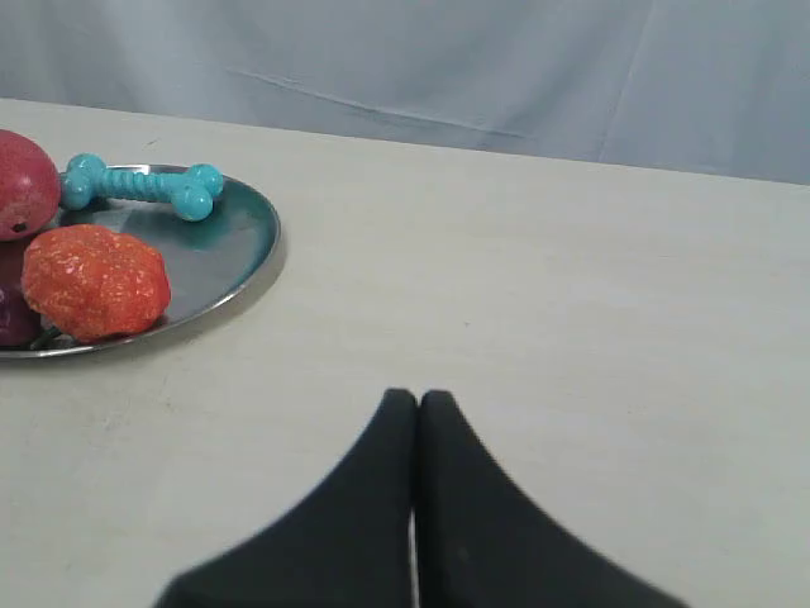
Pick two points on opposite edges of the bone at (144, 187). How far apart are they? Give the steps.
Real size ≈ 12.6 cm
Edges: (60, 180), (219, 195)
Size in the image = √((219 - 60)² + (195 - 180)²) = 160 px
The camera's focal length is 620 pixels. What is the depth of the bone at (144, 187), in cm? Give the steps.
Depth = focal length × real size / size in the image = 620 × 12.6 / 160 = 48.8 cm
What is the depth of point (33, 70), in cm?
94.3
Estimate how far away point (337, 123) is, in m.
1.036
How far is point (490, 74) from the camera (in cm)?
98.1
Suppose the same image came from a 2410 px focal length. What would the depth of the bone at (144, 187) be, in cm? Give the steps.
Depth = focal length × real size / size in the image = 2410 × 12.6 / 160 = 189.8 cm
